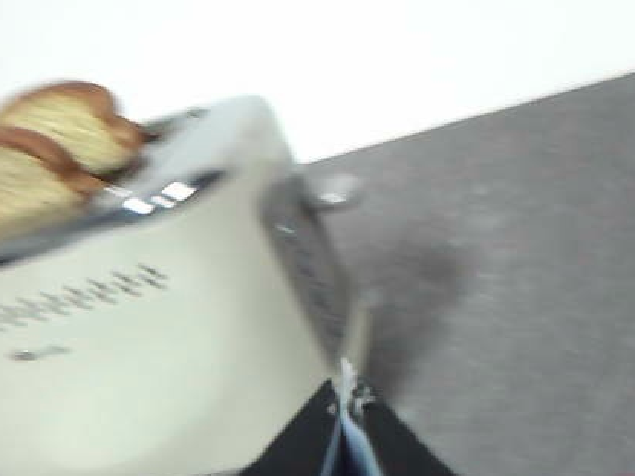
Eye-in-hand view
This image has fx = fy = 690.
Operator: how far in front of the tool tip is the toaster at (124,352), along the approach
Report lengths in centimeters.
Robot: 18.9 cm
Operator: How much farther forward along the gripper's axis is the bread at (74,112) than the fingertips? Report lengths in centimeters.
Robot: 28.4 cm
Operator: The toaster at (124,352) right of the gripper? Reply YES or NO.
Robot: NO
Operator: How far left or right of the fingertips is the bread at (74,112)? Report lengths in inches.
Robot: 6.1 in to the left
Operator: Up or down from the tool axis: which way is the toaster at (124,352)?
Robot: down
